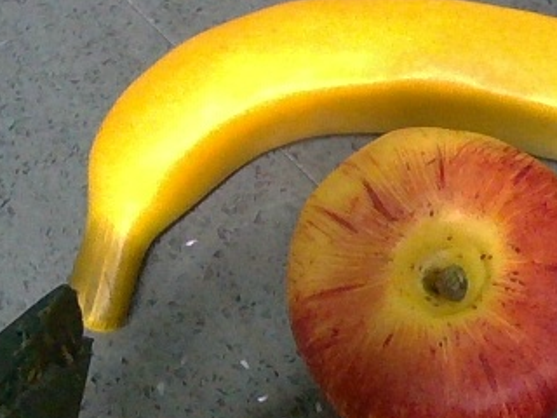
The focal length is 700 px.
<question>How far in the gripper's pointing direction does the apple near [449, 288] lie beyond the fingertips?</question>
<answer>0.9 inches</answer>
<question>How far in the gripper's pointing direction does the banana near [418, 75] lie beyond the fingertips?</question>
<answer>3.6 inches</answer>
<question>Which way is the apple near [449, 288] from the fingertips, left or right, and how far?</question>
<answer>0.8 inches to the right</answer>
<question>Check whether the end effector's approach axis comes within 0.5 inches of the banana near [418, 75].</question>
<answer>no</answer>
